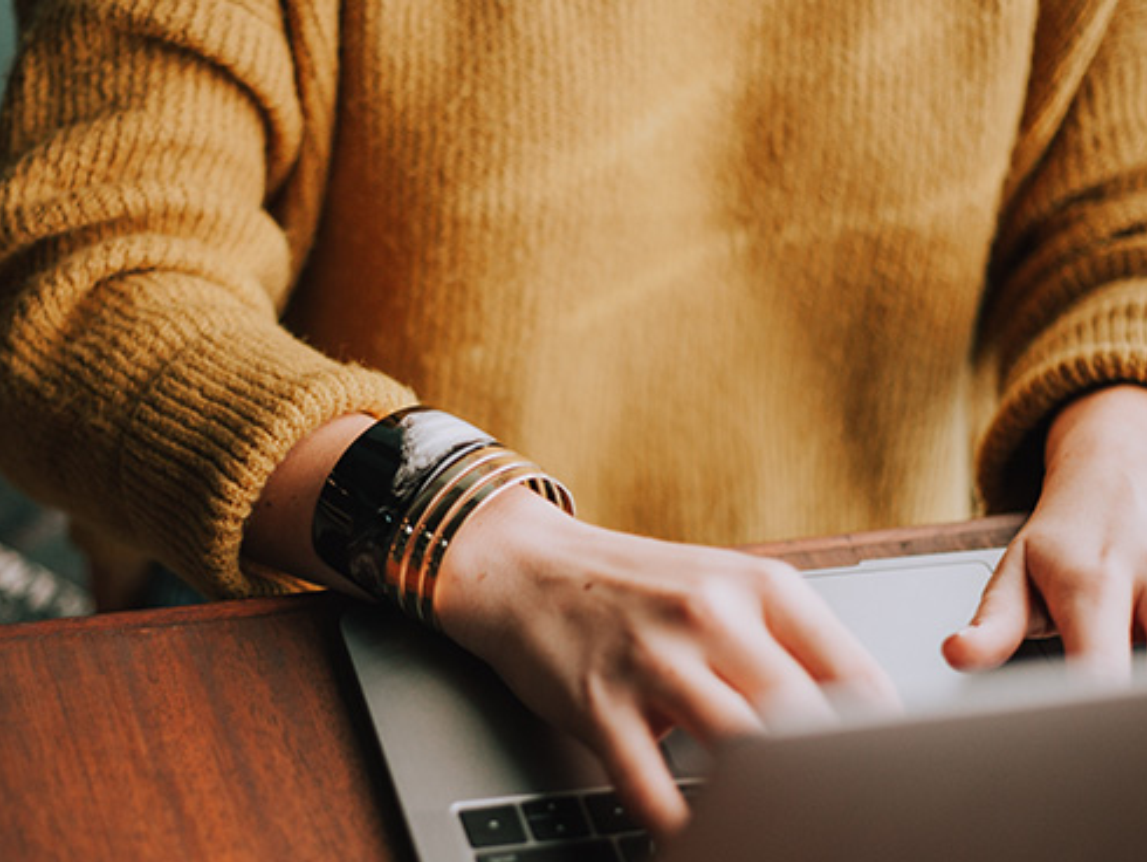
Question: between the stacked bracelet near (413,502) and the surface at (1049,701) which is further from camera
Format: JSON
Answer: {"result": "stacked bracelet near (413,502)"}

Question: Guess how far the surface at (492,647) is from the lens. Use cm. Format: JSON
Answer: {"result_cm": 63.0}

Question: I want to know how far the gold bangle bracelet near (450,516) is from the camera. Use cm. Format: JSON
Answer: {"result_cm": 65.2}

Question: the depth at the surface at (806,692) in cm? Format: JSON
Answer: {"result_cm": 59.0}

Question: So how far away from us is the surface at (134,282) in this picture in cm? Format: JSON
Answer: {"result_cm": 73.3}

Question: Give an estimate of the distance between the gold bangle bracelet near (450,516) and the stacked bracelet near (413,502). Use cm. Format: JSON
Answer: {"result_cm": 1.4}

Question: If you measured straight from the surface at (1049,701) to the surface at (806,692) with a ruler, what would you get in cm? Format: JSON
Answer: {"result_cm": 14.2}

